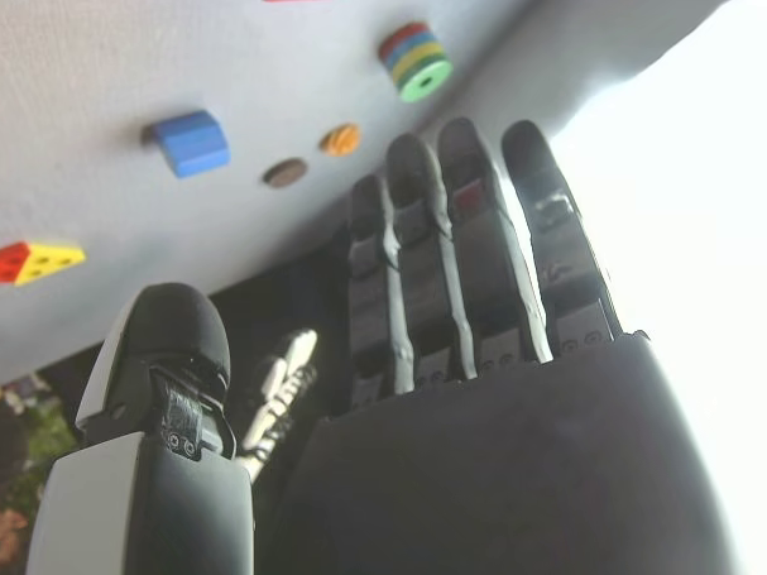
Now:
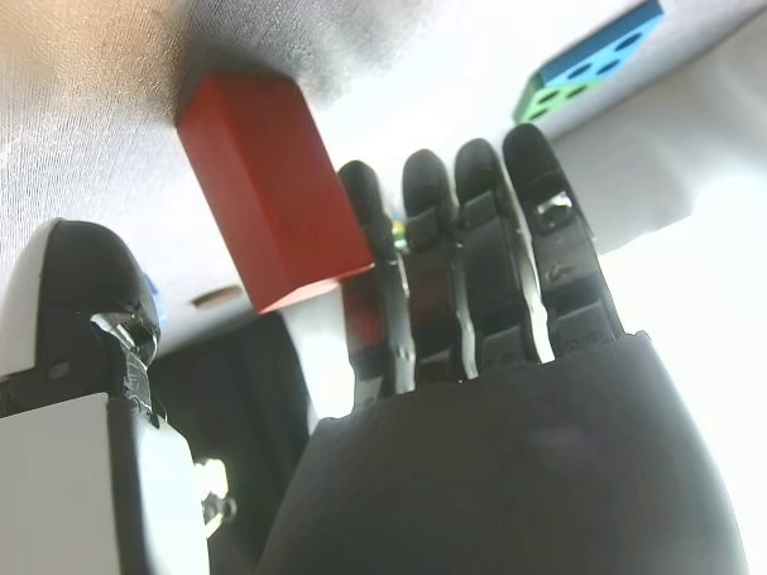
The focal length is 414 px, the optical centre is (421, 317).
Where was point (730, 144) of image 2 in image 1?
out of view
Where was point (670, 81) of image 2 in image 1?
out of view
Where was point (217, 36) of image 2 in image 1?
out of view
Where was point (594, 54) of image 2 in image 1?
out of view
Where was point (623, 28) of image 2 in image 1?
out of view
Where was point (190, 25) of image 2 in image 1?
out of view
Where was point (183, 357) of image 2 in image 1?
[265, 266]
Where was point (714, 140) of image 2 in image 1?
out of view
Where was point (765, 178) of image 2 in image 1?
out of view
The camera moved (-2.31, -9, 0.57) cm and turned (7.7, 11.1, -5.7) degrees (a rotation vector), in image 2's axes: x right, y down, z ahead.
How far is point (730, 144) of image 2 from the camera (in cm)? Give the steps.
Match in image 1: out of view, so can't triangulate
Depth ≈ 23.8 cm
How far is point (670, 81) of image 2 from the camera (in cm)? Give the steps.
Match in image 1: out of view, so can't triangulate
Depth ≈ 25.8 cm
